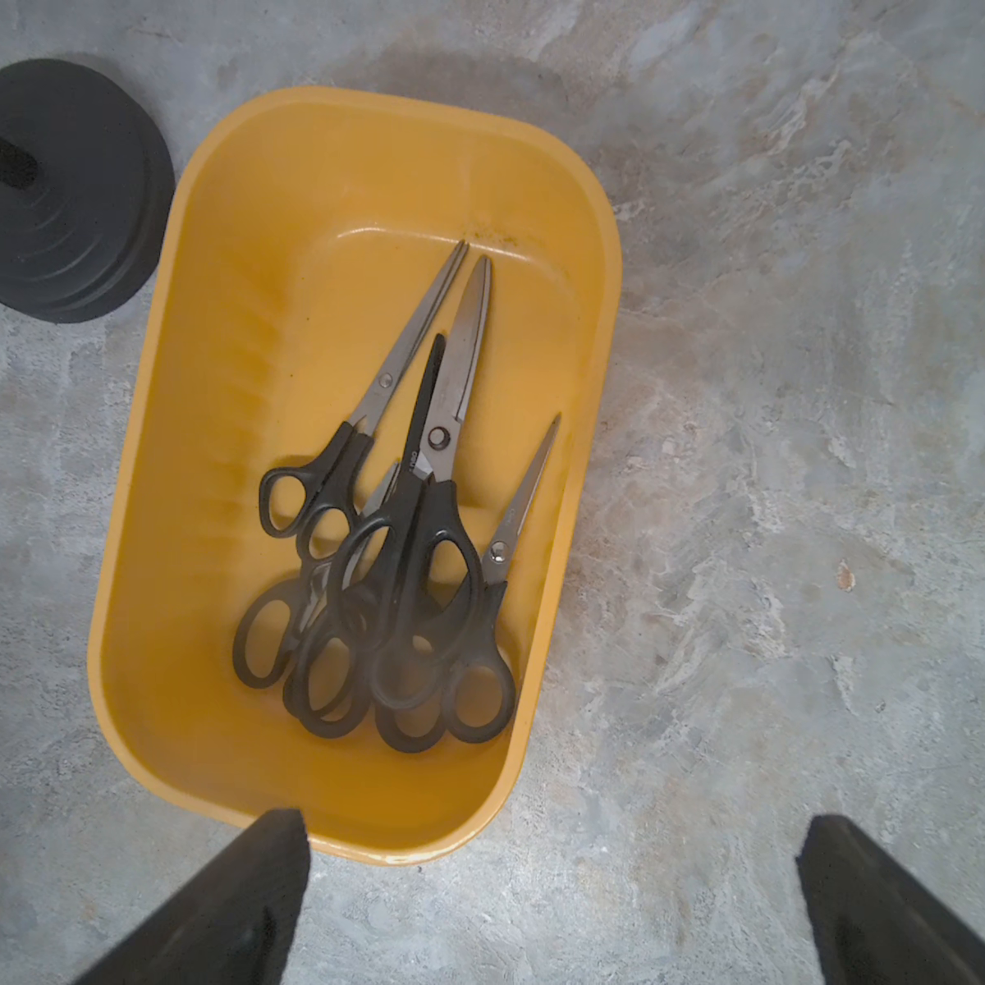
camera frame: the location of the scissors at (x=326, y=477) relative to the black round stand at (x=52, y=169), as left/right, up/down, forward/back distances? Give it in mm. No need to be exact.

right by 129; down by 136; back by 1

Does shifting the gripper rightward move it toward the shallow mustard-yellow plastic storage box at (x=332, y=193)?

no

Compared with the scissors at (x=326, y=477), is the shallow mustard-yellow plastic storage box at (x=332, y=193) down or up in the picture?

up

